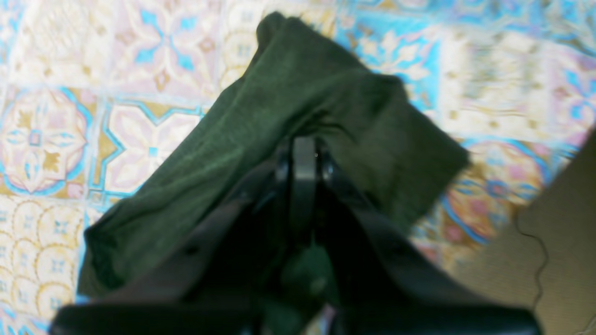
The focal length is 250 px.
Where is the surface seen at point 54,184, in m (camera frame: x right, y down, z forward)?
(-0.184, 0.011, 0.184)

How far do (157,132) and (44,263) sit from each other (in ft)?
0.405

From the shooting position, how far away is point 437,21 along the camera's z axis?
0.211 meters

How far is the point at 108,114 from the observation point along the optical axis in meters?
0.191

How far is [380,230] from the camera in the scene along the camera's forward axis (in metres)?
0.071

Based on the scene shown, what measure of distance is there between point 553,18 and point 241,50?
26.7cm

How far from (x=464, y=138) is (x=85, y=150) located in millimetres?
295

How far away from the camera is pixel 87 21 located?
0.197 meters

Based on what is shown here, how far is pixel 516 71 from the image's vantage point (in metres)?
0.210

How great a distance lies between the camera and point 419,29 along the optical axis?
21.0 cm

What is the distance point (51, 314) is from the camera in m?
0.178

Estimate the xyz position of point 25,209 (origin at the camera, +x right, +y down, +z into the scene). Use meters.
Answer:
(-0.204, 0.029, 0.182)

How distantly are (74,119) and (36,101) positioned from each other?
0.114 feet

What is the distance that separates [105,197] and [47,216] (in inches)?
1.69

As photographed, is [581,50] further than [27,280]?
Yes

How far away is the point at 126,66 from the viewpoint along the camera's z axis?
19.5 cm

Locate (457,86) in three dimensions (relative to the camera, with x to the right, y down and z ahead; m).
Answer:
(0.127, -0.069, 0.207)

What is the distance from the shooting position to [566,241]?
0.197 metres

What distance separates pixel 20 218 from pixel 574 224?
0.425 m
